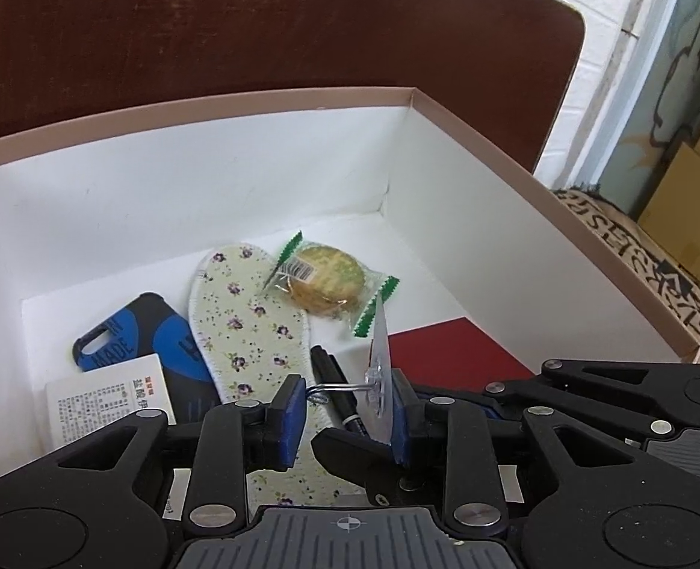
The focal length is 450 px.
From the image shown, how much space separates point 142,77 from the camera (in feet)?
0.694

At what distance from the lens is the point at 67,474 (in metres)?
0.063

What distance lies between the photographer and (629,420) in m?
0.117

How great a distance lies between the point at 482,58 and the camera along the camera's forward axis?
338 mm

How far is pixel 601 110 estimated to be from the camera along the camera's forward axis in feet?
1.928

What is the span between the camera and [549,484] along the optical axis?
2.78 inches

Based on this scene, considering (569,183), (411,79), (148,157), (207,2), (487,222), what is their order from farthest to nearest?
(569,183), (411,79), (487,222), (148,157), (207,2)

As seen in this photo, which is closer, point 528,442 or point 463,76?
point 528,442

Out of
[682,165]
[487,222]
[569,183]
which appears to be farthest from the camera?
[682,165]

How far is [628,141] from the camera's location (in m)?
0.735

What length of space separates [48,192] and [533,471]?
0.847 feet

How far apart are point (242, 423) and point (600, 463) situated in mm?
75

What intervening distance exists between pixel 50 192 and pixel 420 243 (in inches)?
10.62

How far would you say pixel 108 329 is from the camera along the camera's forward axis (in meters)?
0.240

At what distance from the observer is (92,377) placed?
198mm

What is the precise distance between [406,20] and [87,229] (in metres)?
0.255

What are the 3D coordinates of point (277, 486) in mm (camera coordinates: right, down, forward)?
(-34, 97, 199)

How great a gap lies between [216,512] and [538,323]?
0.257m

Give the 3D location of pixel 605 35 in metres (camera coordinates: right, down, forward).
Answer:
(0.367, -0.353, 0.493)

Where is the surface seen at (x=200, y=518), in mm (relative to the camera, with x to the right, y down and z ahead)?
(-23, 36, 60)

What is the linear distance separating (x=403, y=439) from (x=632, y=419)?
0.078 meters

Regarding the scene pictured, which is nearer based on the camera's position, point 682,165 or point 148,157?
point 148,157
